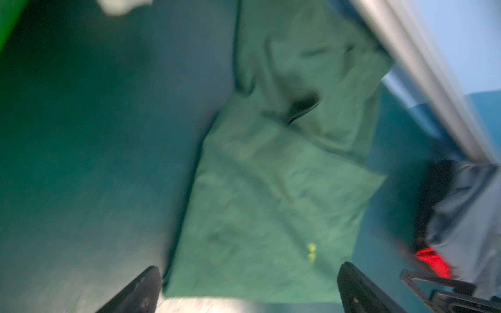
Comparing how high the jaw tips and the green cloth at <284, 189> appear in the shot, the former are lower.
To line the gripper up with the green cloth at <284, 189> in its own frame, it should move 5.4 centimeters to the right and 5.1 centimeters down.
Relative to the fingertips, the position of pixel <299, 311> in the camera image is lower.
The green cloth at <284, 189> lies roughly 15.5 centimeters from the fingertips.
